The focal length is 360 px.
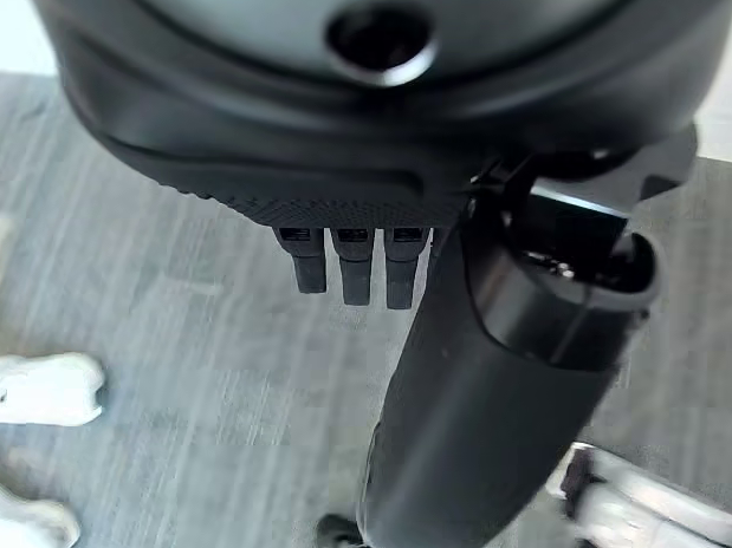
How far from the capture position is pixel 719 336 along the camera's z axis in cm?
56.5

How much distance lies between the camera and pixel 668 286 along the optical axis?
1.919ft

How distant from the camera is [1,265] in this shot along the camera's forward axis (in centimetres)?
72.8

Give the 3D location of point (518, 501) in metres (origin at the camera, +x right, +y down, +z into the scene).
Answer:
(0.034, 0.051, 0.076)

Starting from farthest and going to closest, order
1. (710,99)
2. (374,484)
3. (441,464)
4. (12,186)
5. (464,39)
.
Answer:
(12,186) > (710,99) > (374,484) > (441,464) > (464,39)

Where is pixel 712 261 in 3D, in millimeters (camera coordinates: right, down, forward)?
(605, -22, 592)

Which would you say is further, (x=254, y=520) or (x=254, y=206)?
(x=254, y=520)

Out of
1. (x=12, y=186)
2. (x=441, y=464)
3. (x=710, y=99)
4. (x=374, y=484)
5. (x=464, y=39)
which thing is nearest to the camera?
(x=464, y=39)

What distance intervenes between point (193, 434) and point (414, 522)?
2.135 ft

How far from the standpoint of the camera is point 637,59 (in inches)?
1.67

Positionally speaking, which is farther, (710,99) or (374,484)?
(710,99)

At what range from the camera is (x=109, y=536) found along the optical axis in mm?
605

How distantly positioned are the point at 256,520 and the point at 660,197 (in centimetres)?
89.6

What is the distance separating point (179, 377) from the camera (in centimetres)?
64.2

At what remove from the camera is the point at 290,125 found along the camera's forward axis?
0.056m

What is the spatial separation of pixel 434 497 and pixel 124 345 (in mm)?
743

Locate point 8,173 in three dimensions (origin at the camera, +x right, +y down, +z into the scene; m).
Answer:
(-0.740, -0.209, 0.775)

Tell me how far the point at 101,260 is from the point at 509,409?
83.5cm

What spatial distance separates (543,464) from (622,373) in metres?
0.643

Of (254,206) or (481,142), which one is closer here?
(481,142)

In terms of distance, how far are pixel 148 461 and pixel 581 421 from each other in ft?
2.486

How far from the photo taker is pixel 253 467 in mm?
597

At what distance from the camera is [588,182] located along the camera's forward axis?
0.176 feet
